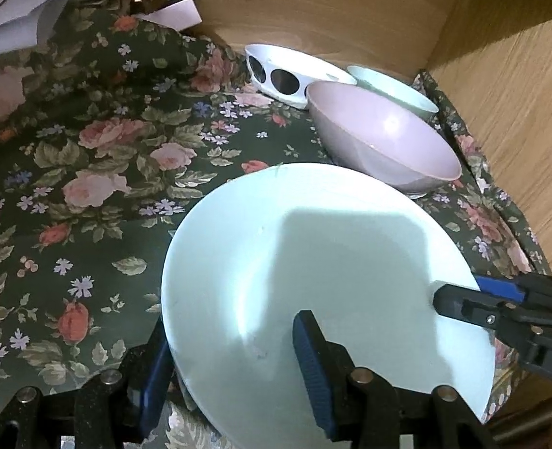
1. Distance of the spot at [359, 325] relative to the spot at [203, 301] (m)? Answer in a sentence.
In the real scene, the spot at [203, 301] and the spot at [359, 325] are separated by 0.080 m, point to point.
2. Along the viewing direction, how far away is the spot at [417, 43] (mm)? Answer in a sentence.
Along the camera's viewing axis, the spot at [417, 43] is 415 mm out.
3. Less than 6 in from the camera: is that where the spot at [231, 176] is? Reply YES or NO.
NO
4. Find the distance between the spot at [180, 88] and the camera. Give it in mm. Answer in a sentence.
In camera coordinates, the spot at [180, 88] has a depth of 289 mm.
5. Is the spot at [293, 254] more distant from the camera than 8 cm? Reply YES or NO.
YES
